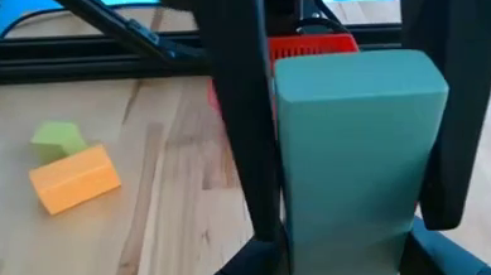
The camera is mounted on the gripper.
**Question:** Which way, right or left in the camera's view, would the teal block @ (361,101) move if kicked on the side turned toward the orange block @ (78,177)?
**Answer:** right

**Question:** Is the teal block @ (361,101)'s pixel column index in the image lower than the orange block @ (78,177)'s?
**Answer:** no

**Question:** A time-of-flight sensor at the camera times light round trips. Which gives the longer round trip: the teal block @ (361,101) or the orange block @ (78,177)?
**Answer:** the orange block

